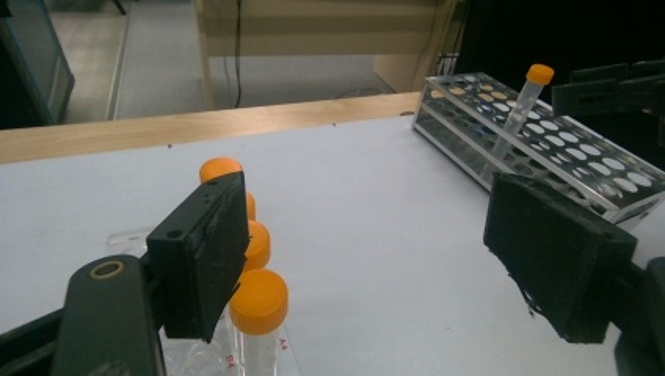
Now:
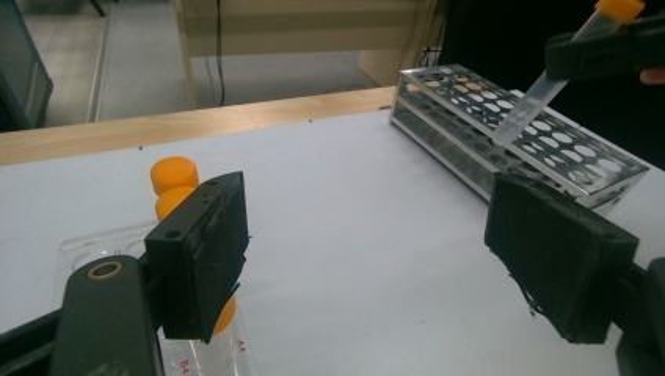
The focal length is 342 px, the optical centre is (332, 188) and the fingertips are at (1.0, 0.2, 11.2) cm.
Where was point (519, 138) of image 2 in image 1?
[546, 149]
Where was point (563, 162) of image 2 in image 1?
[591, 174]
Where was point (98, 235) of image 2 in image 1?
[140, 231]
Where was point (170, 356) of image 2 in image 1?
[216, 351]
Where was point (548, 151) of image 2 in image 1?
[576, 163]
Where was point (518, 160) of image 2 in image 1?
[544, 171]
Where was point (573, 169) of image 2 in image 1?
[601, 182]
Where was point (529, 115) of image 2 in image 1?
[555, 126]
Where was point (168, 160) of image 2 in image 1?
[217, 160]
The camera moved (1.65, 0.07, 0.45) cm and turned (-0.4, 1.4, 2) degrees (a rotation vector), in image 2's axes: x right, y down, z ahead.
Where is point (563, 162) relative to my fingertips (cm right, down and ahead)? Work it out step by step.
Same point in image 1: (591, 174)
Lens distortion: small
Corrected for the turn = (591, 174) rotated by (0.4, -1.4, -2) degrees = (578, 163)
Parallax in x = 578 − 563 = 15 px
Pixels from centre = 578 − 332 = 246 px
Depth = (focal length × move right − pixels from centre × move ahead) / parallax = (342 × 1.65 − 246 × 0.45) / 15 = (564.3 − 110.7) / 15 = 453.6 / 15 = 30.2 cm
Right of the camera ≈ 20.7 cm
Down from the camera ≈ -2.3 cm
Offset = (right, down, depth) − fingertips = (20.7, -2.3, 30.2) − (1.0, 0.2, 11.2) = (19.7, -2.5, 19.0) cm
Would closing now pinch that exact spot? no
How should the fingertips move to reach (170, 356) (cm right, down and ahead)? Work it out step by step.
Same point in image 1: (216, 351)
Lens distortion: small
Corrected for the turn = (216, 351) rotated by (0.4, -1.4, -2) degrees = (213, 354)
Parallax in x = 213 − 170 = 43 px
Pixels from centre = 213 − 332 = -119 px
Depth = (focal length × move right − pixels from centre × move ahead) / parallax = (342 × 1.65 − (-119) × 0.45) / 43 = (564.3 − (-53.55)) / 43 = 617.85 / 43 = 14.4 cm
Right of the camera = (x − centre x) × depth / focal length = (170 − 332) × 14.4 / 342 = -6.8 cm
Down from the camera = (y − centre y) × depth / focal length = (356 − 188) × 14.4 / 342 = 7.1 cm
Offset = (right, down, depth) − fingertips = (-6.8, 7.1, 14.4) − (1.0, 0.2, 11.2) = (-7.8, 6.9, 3.2) cm
Would closing now pinch that exact spot? no
